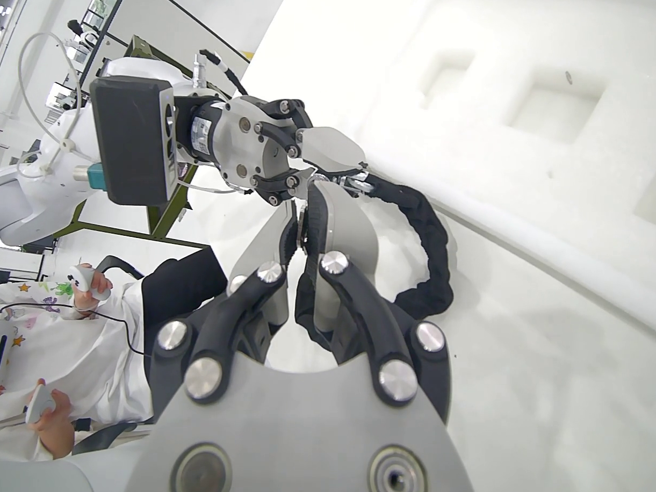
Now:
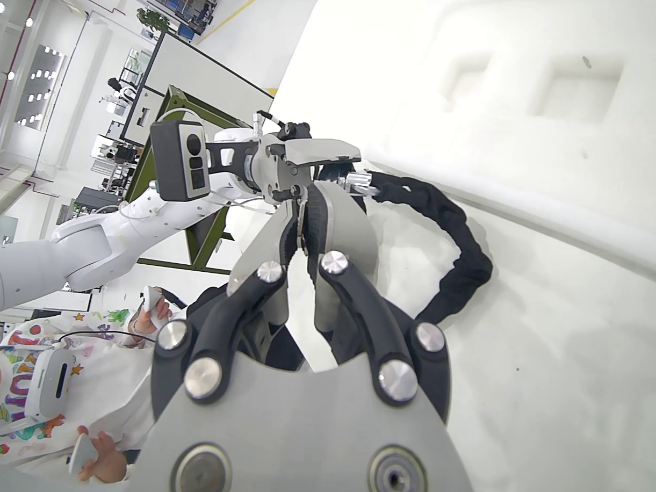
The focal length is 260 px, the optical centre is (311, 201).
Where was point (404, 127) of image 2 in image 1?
[378, 118]
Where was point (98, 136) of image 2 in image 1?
[55, 84]
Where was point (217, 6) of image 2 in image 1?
out of view
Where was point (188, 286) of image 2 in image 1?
[147, 256]
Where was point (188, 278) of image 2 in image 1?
[147, 248]
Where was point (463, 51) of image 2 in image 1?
[448, 45]
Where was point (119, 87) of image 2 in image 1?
[80, 31]
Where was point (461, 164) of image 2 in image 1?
[430, 166]
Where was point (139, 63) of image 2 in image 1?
[105, 6]
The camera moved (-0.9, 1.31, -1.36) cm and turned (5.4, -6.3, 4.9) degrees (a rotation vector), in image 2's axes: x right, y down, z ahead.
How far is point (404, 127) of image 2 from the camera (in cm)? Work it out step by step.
Match in image 1: (378, 118)
Lens distortion: small
With the camera's turn undone = (378, 118) rotated by (-5.4, 6.3, -4.9) degrees = (401, 135)
Disparity in y = 135 − 127 = 8 px, too small to triangulate
Depth by eye ≈ 27.9 cm
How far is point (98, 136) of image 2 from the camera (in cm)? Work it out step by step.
Match in image 1: (55, 84)
Lens distortion: too large to triangulate
Depth by eye ≈ 496.9 cm
